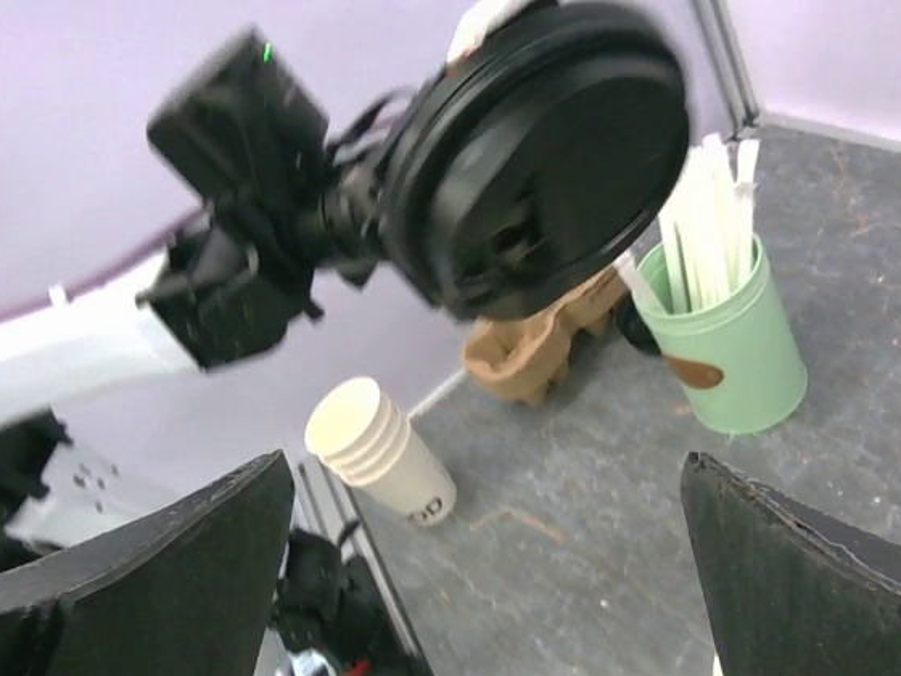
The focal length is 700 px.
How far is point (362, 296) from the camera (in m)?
0.858
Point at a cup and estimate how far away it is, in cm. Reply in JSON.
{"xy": [366, 443], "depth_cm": 63.9}
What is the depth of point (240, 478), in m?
0.123
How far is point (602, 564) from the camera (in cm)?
60.7
